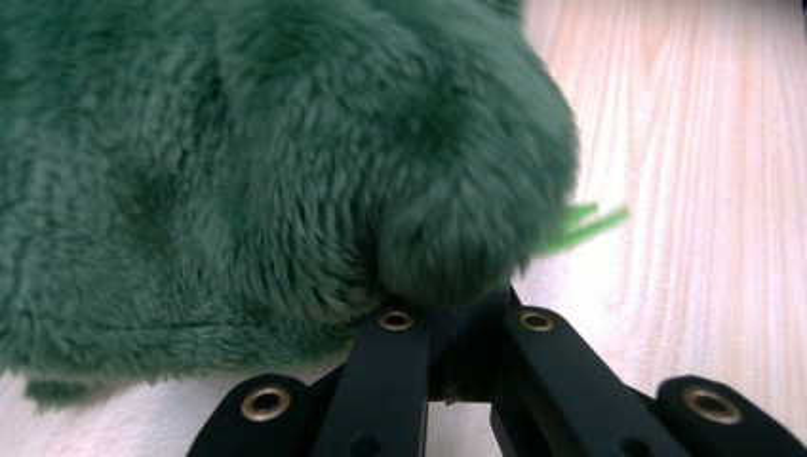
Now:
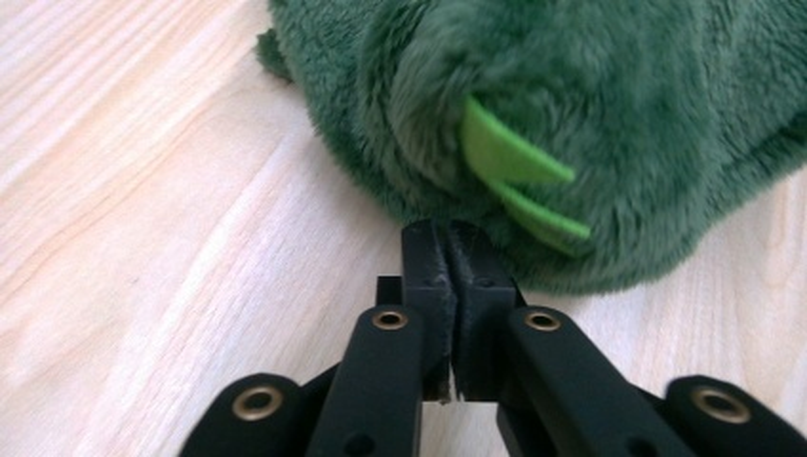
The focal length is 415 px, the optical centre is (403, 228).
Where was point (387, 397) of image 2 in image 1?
on the gripper
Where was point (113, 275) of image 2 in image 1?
out of view
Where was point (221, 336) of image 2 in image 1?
out of view
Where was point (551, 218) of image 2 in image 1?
moved
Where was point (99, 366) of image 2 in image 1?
out of view
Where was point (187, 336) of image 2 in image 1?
out of view
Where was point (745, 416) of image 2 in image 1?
on the gripper
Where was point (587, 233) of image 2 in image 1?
moved
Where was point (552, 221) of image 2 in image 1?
moved
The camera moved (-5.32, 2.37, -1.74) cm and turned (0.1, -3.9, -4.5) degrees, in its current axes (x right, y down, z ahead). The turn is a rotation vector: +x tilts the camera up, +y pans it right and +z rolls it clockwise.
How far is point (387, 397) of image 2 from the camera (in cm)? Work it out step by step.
In image 1: it moves with the camera, so can't triangulate
Estimated depth ≈ 5.4 cm
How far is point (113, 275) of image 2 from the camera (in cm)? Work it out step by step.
In image 1: out of view, so can't triangulate
Estimated depth ≈ 11.4 cm
